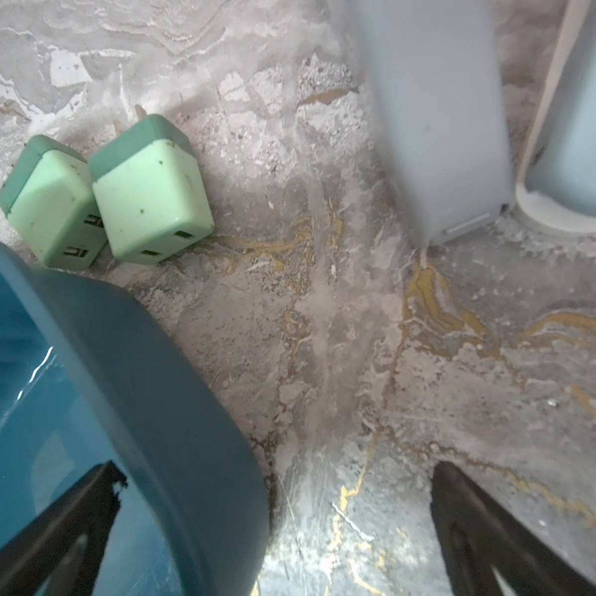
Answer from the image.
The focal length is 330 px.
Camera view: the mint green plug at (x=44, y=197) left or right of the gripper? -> left
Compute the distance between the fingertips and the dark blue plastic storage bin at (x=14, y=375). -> 15.8 cm
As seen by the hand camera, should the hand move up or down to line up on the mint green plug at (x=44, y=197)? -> up
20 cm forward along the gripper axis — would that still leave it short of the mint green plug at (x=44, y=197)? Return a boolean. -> false
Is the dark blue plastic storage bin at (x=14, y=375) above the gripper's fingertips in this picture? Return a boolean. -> true
